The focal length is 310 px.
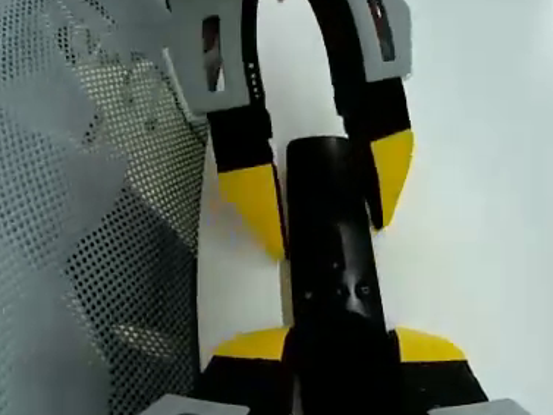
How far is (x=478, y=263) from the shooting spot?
12.7 centimetres

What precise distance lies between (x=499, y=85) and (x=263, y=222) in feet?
0.692

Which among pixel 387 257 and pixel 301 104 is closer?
pixel 387 257

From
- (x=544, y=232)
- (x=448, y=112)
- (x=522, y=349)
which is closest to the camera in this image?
(x=522, y=349)

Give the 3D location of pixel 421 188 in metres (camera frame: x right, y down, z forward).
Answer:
(0.077, -0.009, 0.152)

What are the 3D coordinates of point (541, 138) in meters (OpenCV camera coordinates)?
(0.184, -0.045, 0.153)

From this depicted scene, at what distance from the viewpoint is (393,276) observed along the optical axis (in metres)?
0.133

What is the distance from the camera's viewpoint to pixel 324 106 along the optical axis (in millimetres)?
191

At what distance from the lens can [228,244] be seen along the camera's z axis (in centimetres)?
15.4

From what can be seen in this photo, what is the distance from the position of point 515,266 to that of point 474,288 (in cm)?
2.8

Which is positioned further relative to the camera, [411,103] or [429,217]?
[411,103]

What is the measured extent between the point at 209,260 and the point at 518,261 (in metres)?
0.159

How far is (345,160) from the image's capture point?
5.81 inches

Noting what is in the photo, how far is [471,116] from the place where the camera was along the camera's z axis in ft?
0.560

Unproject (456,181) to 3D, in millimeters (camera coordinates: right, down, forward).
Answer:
(100, -13, 151)

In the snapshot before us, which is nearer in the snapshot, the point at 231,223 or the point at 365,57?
the point at 365,57

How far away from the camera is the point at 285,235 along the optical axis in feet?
0.463

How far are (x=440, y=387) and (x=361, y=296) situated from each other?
0.178ft

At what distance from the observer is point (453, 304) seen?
121mm

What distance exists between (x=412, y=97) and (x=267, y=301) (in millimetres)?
159

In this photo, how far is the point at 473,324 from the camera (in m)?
0.114

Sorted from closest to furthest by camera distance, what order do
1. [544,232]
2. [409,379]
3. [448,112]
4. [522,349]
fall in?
[409,379]
[522,349]
[544,232]
[448,112]

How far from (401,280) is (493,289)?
1.91 inches
